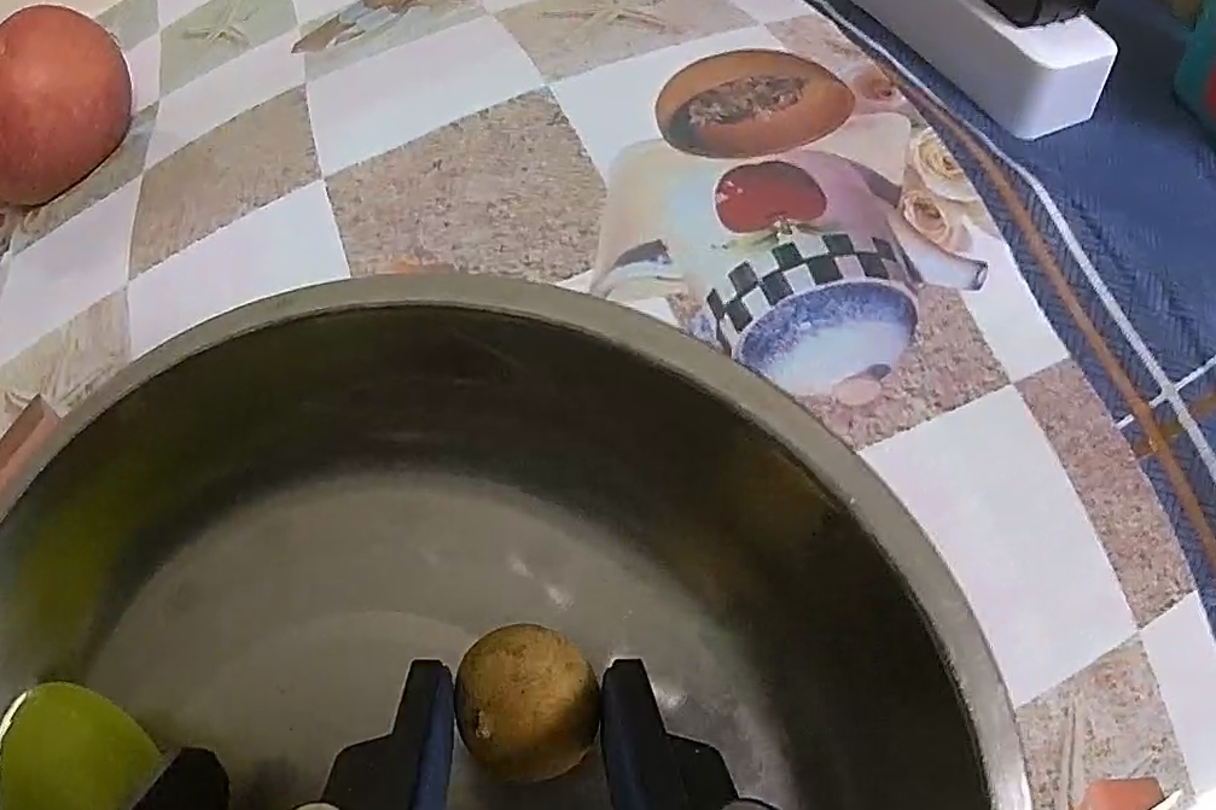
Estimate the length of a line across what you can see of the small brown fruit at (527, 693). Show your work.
True size ≈ 2.7 cm
Edges: (527, 624), (527, 782)
Size in pixels = 782 - 624 = 158 px
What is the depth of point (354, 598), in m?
0.15
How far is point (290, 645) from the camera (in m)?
0.15
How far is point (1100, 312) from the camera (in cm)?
13.3
